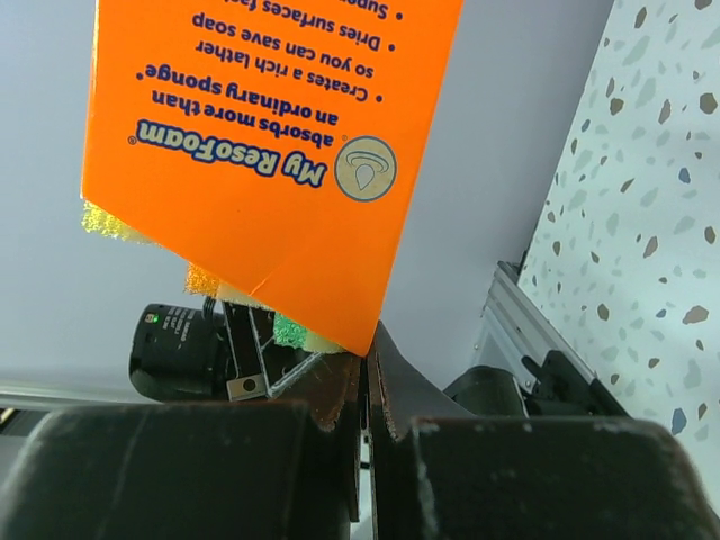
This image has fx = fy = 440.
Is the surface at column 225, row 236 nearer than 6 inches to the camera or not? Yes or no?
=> Yes
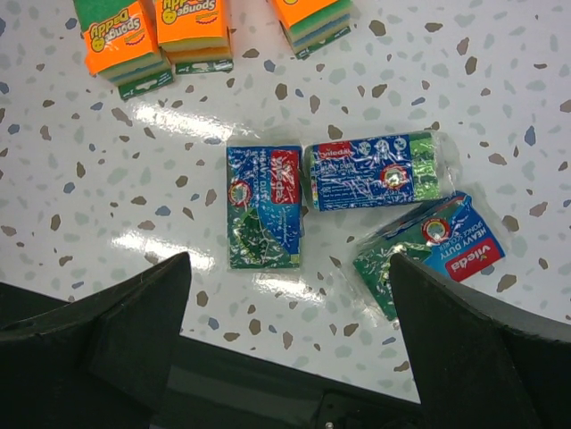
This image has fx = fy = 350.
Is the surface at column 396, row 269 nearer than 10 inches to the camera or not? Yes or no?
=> Yes
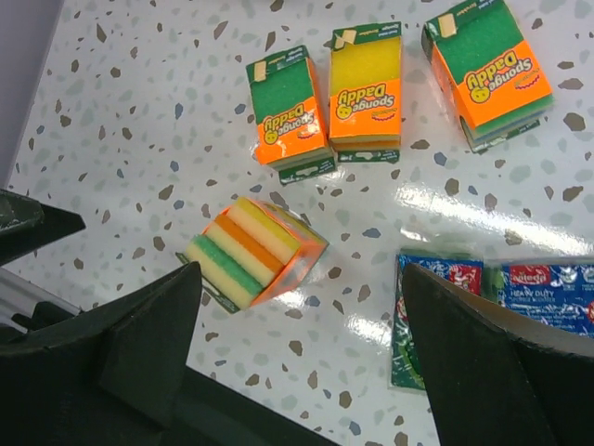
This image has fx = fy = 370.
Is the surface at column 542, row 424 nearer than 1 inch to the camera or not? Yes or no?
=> No
